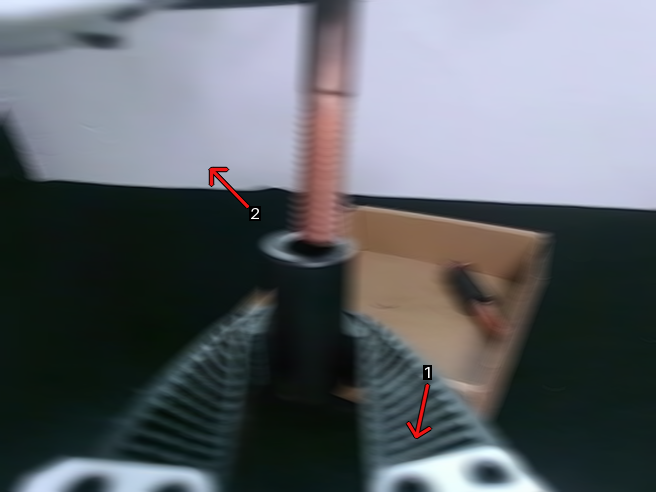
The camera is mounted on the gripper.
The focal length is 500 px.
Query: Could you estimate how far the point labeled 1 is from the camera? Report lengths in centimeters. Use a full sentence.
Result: The z-distance from the camera to the point labeled 1 is 8.8cm.
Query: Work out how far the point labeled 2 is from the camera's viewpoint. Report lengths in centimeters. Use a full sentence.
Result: In camera coordinates, the point labeled 2 has a depth of 57.8cm.
